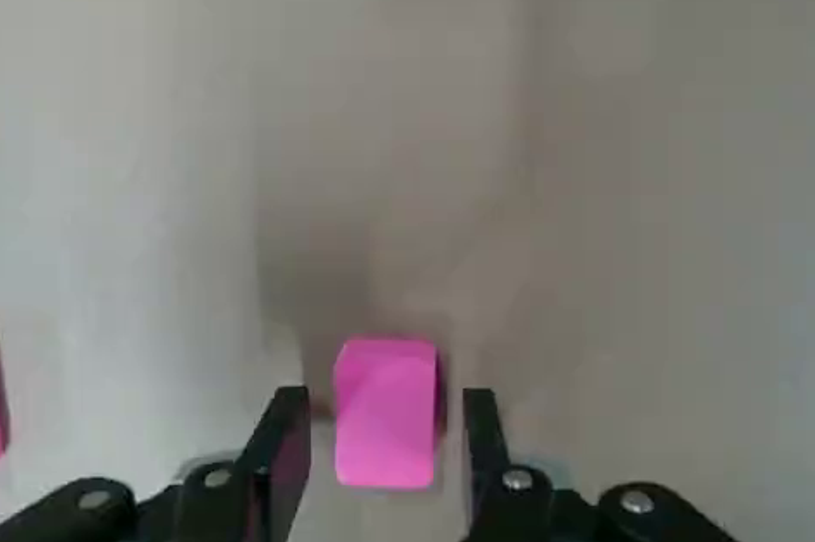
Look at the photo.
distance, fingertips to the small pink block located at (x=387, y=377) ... 1 cm
